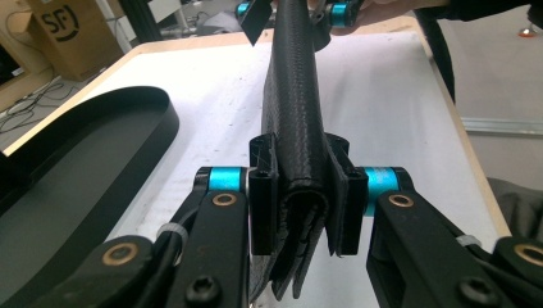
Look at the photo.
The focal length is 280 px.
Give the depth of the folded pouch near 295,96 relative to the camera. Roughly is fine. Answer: Close to 120 millimetres.
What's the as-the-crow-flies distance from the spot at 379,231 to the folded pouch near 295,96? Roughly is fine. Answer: Looks like 66 millimetres.
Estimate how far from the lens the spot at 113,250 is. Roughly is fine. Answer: Maybe 60 millimetres.
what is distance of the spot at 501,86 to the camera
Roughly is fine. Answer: 1150 millimetres from the camera.
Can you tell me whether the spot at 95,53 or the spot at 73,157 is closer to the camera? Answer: It looks like the spot at 73,157 is nearer.
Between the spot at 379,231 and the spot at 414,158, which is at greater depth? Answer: The spot at 414,158, it's more distant.
